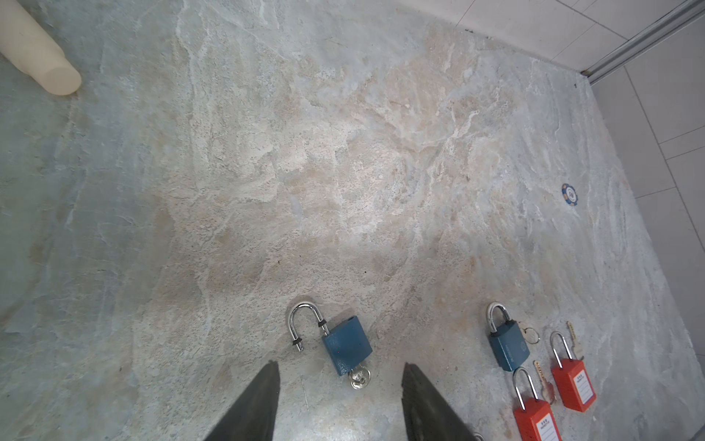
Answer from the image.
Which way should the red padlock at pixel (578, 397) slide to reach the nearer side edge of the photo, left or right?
right
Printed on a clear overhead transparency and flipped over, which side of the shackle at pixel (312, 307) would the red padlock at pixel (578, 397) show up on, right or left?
left
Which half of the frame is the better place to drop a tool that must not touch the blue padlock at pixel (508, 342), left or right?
left
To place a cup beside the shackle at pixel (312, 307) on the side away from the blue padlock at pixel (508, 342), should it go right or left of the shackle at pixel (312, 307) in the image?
left
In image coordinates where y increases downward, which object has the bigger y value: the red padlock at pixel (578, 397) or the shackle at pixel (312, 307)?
the red padlock
